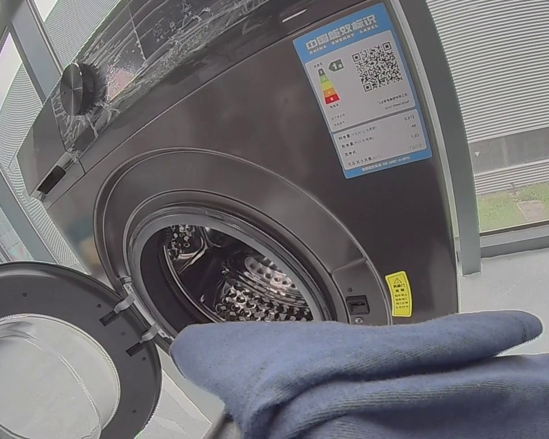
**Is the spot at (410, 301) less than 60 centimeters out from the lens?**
yes

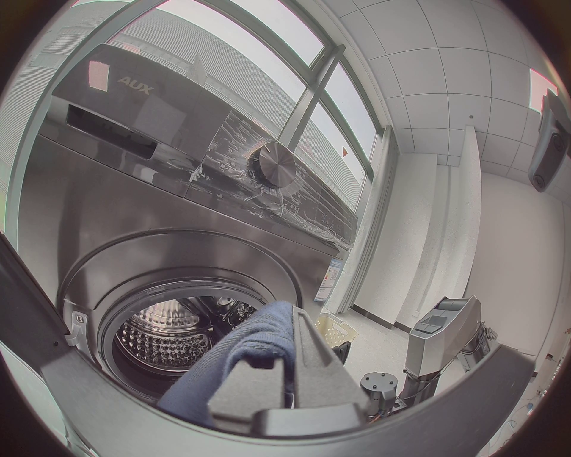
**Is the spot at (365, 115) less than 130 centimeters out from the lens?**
no

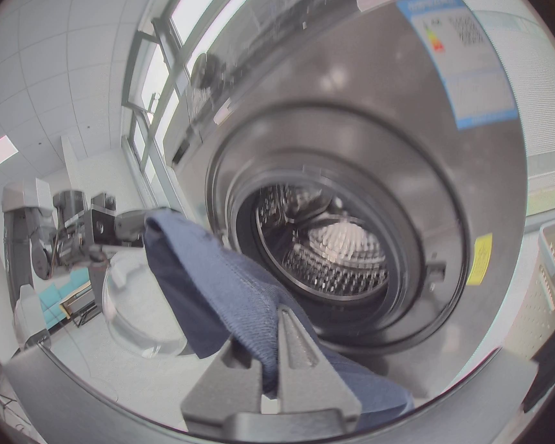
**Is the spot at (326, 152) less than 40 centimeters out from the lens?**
yes

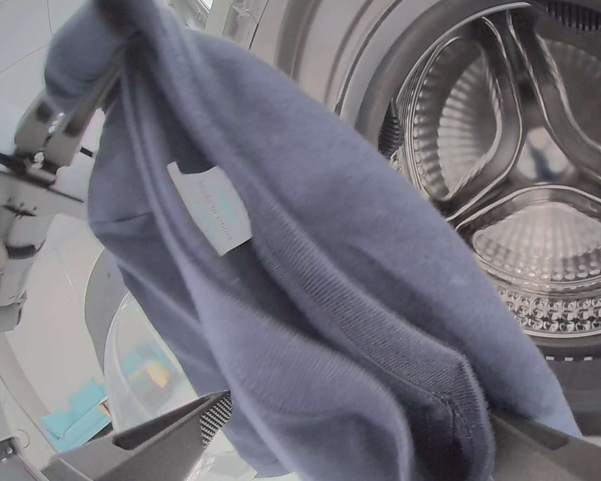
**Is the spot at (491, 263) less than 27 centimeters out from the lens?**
no

